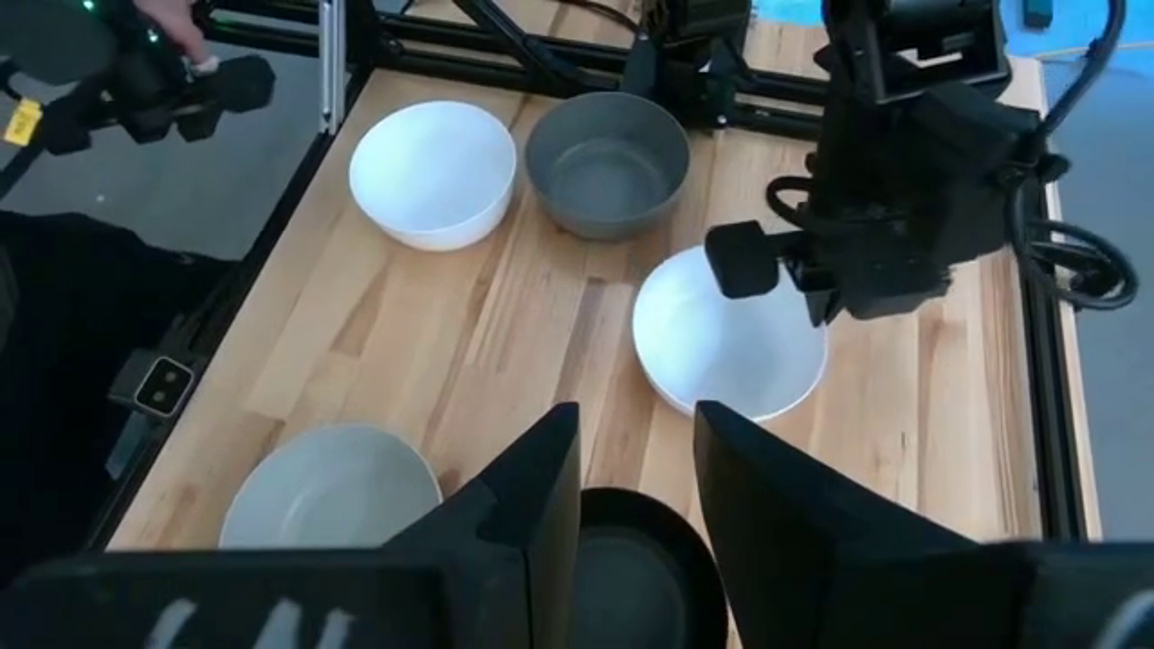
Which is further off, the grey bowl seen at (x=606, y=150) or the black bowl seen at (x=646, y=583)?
The grey bowl.
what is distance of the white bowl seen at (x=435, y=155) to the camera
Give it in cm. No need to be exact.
60 cm.
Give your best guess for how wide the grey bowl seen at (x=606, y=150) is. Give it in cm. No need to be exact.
15 cm.
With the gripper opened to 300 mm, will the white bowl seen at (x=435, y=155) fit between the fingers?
Yes.
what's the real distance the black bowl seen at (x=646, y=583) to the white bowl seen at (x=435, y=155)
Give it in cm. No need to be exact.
45 cm.
